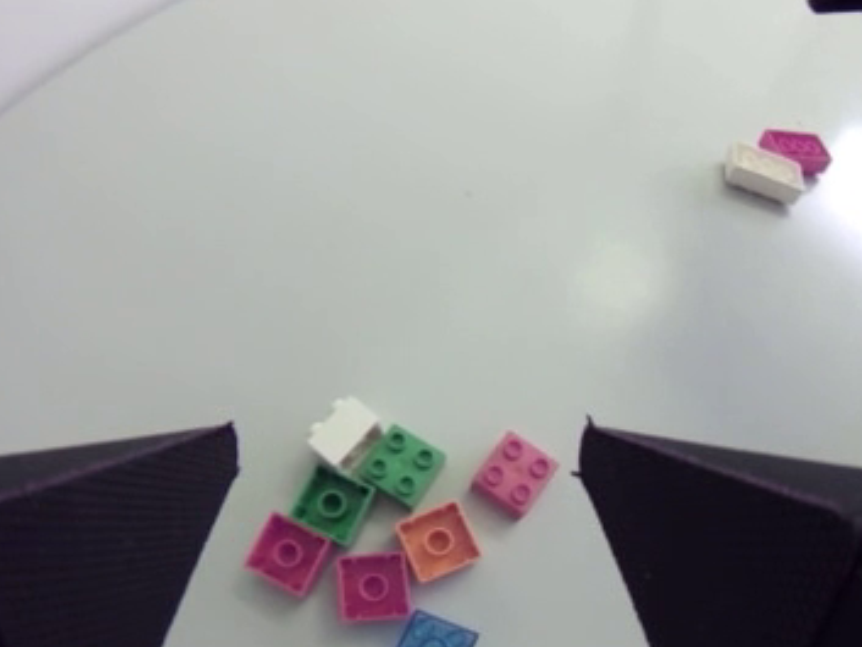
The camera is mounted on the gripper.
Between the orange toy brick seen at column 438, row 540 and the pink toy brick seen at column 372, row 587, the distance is 38 mm.
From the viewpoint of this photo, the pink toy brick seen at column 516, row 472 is 255 mm away.
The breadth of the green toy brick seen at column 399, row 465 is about 33 mm.
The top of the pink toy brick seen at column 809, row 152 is 21 mm above the work surface.
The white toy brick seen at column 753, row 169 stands 21 mm high.
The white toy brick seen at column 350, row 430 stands 31 mm high.
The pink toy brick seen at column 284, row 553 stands 21 mm high.
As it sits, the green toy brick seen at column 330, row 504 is 21 mm tall.
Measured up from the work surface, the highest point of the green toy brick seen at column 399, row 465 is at 23 mm.
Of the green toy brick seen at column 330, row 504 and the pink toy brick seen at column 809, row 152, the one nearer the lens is the green toy brick.
